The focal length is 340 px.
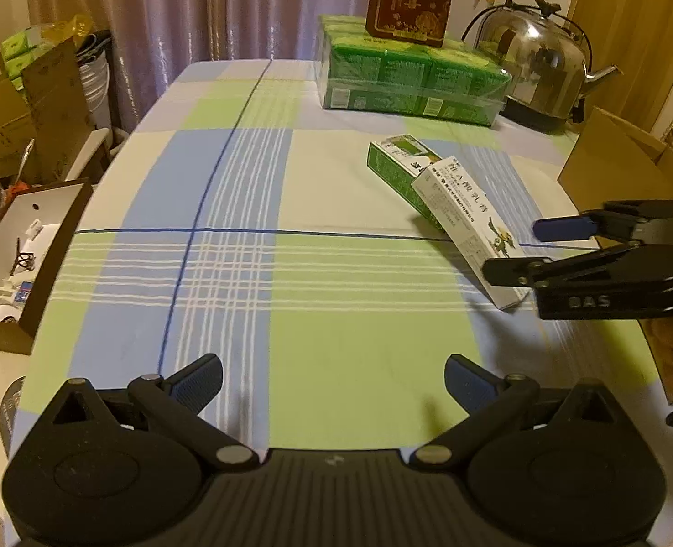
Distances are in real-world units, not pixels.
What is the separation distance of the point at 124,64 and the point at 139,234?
129.5cm

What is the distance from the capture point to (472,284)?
0.849 ft

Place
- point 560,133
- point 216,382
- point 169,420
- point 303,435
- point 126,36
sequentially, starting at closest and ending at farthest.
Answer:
point 169,420, point 216,382, point 303,435, point 560,133, point 126,36

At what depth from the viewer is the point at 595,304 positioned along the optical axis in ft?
0.424

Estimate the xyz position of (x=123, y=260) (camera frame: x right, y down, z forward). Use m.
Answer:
(-0.170, -0.011, 0.236)

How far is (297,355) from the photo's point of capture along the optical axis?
0.208m

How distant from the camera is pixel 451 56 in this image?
0.377 m

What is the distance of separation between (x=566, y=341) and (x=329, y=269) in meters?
0.205

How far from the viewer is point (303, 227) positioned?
10.86 inches

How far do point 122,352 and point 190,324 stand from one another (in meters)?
0.054

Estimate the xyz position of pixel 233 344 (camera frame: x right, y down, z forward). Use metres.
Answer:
(-0.065, 0.045, 0.207)

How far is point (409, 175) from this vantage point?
0.964ft

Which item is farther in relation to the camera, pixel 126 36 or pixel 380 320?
pixel 126 36

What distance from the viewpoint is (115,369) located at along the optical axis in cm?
18.4

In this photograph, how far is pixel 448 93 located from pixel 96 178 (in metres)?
1.113

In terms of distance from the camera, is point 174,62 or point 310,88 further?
point 174,62

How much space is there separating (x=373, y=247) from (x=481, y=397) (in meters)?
0.180

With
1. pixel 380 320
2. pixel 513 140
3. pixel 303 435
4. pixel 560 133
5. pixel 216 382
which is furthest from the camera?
pixel 560 133

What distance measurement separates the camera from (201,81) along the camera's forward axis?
1.464ft

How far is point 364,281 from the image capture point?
0.249 meters

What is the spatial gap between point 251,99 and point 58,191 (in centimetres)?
46.7

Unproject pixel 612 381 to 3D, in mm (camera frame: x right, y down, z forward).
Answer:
(235, 92, 209)

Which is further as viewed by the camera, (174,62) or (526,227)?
(174,62)
